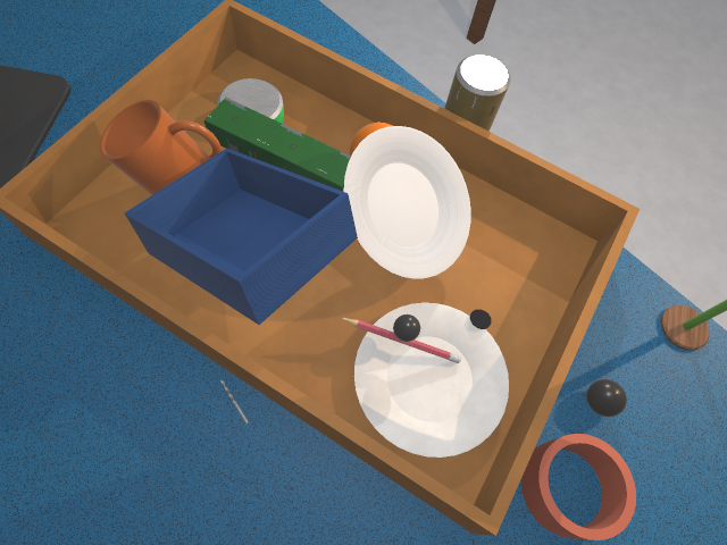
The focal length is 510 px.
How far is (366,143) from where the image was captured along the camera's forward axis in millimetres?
546

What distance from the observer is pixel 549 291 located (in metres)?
0.626

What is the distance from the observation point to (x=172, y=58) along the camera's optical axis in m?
0.655

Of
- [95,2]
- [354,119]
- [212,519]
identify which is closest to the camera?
[212,519]

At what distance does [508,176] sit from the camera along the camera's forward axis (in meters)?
0.661

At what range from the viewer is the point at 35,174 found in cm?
56.4

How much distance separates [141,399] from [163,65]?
0.408 metres

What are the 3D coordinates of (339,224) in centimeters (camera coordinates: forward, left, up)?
(49.1, 2.3, 4.6)

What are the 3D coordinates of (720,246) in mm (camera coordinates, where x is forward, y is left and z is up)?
(1700, -1180, 84)

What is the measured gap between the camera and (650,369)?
596mm

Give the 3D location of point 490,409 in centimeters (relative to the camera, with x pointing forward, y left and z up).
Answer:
(54.5, -13.4, -14.5)

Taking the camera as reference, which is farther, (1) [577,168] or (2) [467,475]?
(1) [577,168]

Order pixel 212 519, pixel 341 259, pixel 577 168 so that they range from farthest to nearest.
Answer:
pixel 577 168 > pixel 341 259 > pixel 212 519

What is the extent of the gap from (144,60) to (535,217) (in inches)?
23.33

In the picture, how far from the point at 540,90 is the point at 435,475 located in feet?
5.861

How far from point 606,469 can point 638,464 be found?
5.6cm

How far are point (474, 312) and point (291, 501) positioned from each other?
0.279m

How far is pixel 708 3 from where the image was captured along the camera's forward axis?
7.408 ft

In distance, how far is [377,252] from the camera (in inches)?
21.20

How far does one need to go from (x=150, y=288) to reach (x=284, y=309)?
0.155m

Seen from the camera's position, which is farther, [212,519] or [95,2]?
[95,2]

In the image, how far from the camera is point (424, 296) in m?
0.610
